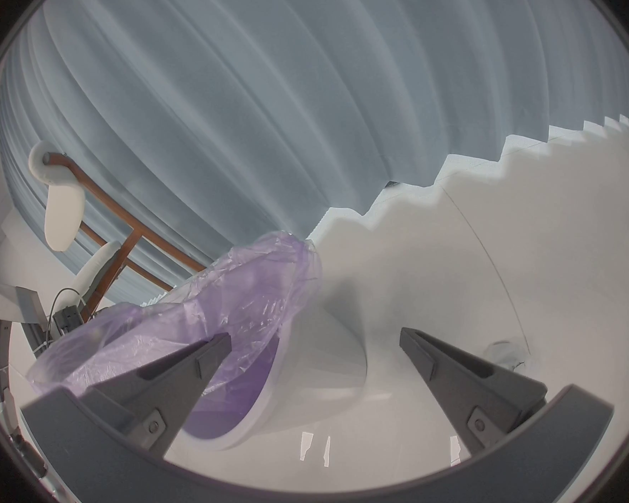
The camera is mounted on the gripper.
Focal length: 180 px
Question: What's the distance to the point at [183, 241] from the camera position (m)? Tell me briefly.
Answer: The depth of the point at [183, 241] is 0.591 metres.

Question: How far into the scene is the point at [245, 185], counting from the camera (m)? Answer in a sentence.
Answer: The distance from the camera to the point at [245, 185] is 0.534 metres.

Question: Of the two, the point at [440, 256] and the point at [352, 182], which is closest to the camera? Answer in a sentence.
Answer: Looking at the point at [440, 256] and the point at [352, 182], the camera sits closer to the point at [440, 256].

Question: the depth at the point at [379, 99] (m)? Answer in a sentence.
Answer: The point at [379, 99] appears at a camera distance of 0.287 metres.

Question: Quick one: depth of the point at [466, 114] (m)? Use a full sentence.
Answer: The distance between the camera and the point at [466, 114] comes out to 0.278 metres.

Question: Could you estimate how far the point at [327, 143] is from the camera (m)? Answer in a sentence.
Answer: Looking through the camera, the point at [327, 143] is about 0.333 metres away.

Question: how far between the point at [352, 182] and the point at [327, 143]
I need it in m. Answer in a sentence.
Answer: As the crow flies, the point at [352, 182] to the point at [327, 143] is 0.106 metres.

